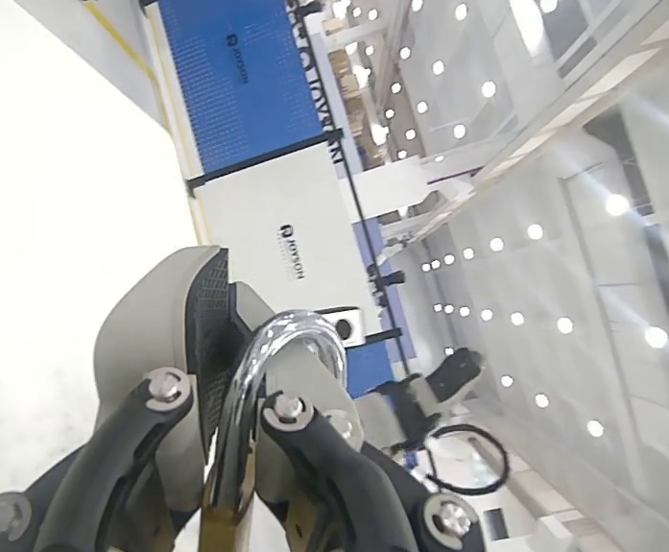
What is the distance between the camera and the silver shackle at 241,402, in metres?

about 0.10 metres

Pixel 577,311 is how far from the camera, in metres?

about 5.62 metres

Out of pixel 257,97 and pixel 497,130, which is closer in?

pixel 257,97

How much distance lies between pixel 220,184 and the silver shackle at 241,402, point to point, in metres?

about 3.32 metres

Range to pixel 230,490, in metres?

about 0.10 metres

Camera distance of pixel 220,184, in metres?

about 3.25 metres

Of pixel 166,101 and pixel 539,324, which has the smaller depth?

pixel 166,101

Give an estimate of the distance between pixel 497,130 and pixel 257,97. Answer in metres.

about 3.37 metres

